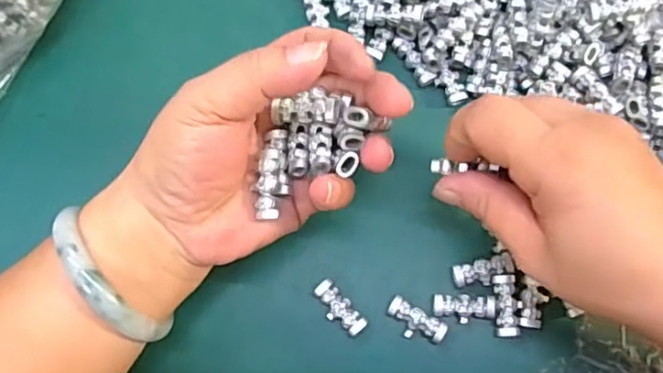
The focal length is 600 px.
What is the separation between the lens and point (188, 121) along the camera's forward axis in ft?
0.737

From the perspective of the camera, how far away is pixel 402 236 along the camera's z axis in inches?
11.91

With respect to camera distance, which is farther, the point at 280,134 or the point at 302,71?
the point at 280,134

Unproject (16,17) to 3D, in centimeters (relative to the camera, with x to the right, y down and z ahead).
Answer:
(-15.6, -8.3, 30.6)

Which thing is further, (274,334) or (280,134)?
(274,334)

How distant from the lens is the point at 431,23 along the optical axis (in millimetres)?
321

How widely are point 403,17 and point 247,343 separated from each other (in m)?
0.182

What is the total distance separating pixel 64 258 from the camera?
0.240 metres

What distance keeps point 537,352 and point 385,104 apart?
0.491ft

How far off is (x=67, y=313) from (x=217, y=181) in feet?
0.255

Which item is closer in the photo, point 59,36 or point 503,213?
point 503,213

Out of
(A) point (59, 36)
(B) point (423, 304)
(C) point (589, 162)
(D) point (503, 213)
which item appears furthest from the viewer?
(A) point (59, 36)

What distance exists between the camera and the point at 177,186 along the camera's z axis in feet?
0.766

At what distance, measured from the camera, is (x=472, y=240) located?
0.982 feet

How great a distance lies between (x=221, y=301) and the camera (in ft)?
0.982

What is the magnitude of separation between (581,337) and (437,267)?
0.079 meters

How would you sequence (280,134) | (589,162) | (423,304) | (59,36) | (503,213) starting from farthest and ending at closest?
(59,36) → (423,304) → (280,134) → (503,213) → (589,162)

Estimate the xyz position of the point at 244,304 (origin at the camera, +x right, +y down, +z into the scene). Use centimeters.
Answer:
(-4.3, 5.8, 29.9)

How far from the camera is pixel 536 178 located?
0.211 meters

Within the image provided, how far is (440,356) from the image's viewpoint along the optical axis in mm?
291

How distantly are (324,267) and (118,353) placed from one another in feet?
0.329

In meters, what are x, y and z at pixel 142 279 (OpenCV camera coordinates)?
(-0.076, 0.038, 0.247)

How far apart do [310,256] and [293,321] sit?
3.3cm
